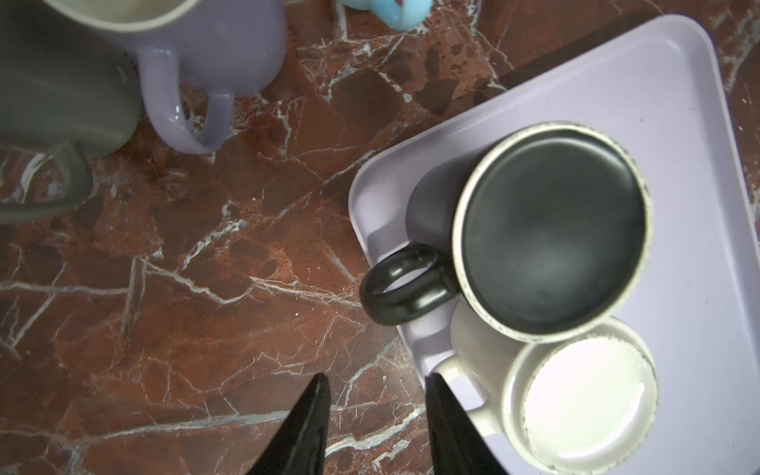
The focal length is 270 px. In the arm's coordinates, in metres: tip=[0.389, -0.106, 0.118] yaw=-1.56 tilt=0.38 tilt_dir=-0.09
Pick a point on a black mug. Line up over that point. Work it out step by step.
Black mug: pixel (529, 220)
Going straight down, the gripper lands at: (370, 295)
Gap right in the picture ≈ 0.059 m
Gap up in the picture ≈ 0.055 m
Picture right, in the arm's axes = (cos(yaw), sin(yaw)) = (cos(-1.56), sin(-1.56)) = (0.011, -1.000)
Picture up, in the arm's axes = (-sin(yaw), cos(yaw)) = (1.000, 0.011)
Move = gap right × picture right + gap up × picture up = 0.059 × (0.011, -1.000) + 0.055 × (1.000, 0.011) = (0.056, -0.058) m
Target = tip + move = (0.389, -0.106) + (0.056, -0.058) = (0.445, -0.164) m
Distance to move = √(0.056² + (-0.058)²) = 0.081 m
Already lined up (within 0.02 m)? 0.081 ≥ 0.02, so no
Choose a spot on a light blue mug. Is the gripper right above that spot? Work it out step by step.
Light blue mug: pixel (402, 17)
Going straight down, the gripper lands at: (370, 295)
Gap right in the picture ≈ 0.013 m
Gap up in the picture ≈ 0.137 m
Picture right, in the arm's axes = (cos(yaw), sin(yaw)) = (cos(-1.56), sin(-1.56)) = (0.011, -1.000)
Picture up, in the arm's axes = (-sin(yaw), cos(yaw)) = (1.000, 0.011)
Move = gap right × picture right + gap up × picture up = 0.013 × (0.011, -1.000) + 0.137 × (1.000, 0.011) = (0.137, -0.011) m
Target = tip + move = (0.389, -0.106) + (0.137, -0.011) = (0.526, -0.117) m
Distance to move = √(0.137² + (-0.011)²) = 0.137 m
Lined up (within 0.02 m)? 0.137 ≥ 0.02, so no
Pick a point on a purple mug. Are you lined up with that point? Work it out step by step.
Purple mug: pixel (212, 43)
Going straight down, the gripper lands at: (370, 295)
Gap right in the picture ≈ -0.070 m
Gap up in the picture ≈ 0.128 m
Picture right, in the arm's axes = (cos(yaw), sin(yaw)) = (cos(-1.56), sin(-1.56)) = (0.011, -1.000)
Picture up, in the arm's axes = (-sin(yaw), cos(yaw)) = (1.000, 0.011)
Move = gap right × picture right + gap up × picture up = -0.070 × (0.011, -1.000) + 0.128 × (1.000, 0.011) = (0.127, 0.071) m
Target = tip + move = (0.389, -0.106) + (0.127, 0.071) = (0.516, -0.035) m
Distance to move = √(0.127² + 0.071²) = 0.145 m
Lined up (within 0.02 m)? 0.145 ≥ 0.02, so no
